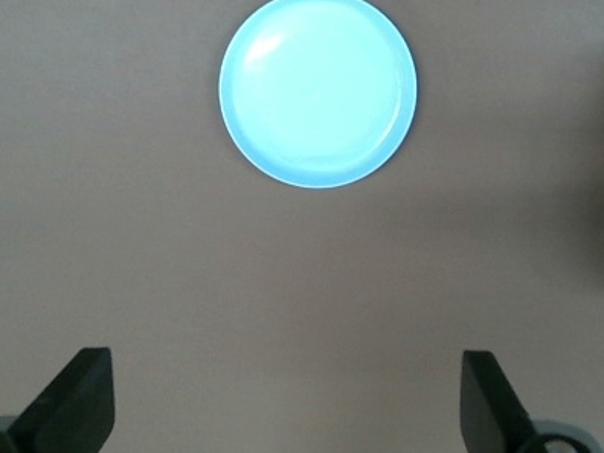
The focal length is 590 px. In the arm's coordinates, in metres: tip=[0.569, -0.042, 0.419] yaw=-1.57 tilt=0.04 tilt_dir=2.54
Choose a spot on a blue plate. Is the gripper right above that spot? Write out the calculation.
Blue plate: pixel (316, 70)
Where the gripper would land: (321, 174)
Gap right in the image ≈ -0.003 m
Gap up in the image ≈ 0.100 m
Image right, in the arm's axes = (cos(yaw), sin(yaw)) = (cos(-1.57), sin(-1.57)) = (0.001, -1.000)
Image up, in the arm's axes = (-sin(yaw), cos(yaw)) = (1.000, 0.001)
Move = gap right · image right + gap up · image up = -0.003 · (0.001, -1.000) + 0.100 · (1.000, 0.001) = (0.100, 0.003) m
Target = tip + move = (0.569, -0.042) + (0.100, 0.003) = (0.669, -0.039) m
Distance to move = √(0.100² + 0.003²) = 0.100 m
Lined up (within 0.02 m)? 0.100 ≥ 0.02, so no
